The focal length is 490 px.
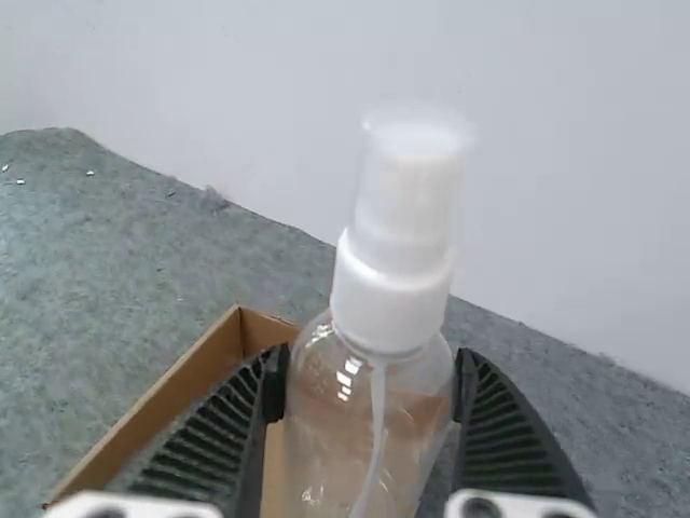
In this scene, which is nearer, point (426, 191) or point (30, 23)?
point (426, 191)

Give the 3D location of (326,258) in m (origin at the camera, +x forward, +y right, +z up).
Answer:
(0.473, -0.015, -0.001)

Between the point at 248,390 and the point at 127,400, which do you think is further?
the point at 127,400

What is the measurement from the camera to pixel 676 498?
0.32m

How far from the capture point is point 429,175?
87 millimetres

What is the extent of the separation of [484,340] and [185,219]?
1.011 ft

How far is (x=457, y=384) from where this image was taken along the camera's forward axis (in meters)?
0.12

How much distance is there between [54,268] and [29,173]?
18.1 cm

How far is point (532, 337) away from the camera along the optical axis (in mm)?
424

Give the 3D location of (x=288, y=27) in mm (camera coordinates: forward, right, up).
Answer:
(395, -43, 185)

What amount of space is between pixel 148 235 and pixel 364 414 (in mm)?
403

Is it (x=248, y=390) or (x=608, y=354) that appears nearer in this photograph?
(x=248, y=390)

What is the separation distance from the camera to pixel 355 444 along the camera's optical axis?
4.72 inches

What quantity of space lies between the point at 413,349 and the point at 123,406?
27.9cm

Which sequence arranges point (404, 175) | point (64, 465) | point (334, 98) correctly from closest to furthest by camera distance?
point (404, 175), point (64, 465), point (334, 98)

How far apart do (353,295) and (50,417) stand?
0.30 meters

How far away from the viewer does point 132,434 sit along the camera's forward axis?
0.915ft

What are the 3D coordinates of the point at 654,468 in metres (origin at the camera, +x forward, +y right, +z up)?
(0.339, 0.219, -0.147)

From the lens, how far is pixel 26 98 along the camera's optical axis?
65.2cm

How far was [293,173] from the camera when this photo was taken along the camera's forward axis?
48.1cm

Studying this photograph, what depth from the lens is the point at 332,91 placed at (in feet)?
1.33

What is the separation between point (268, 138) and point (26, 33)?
346 mm

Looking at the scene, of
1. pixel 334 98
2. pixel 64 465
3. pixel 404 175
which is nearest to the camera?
pixel 404 175
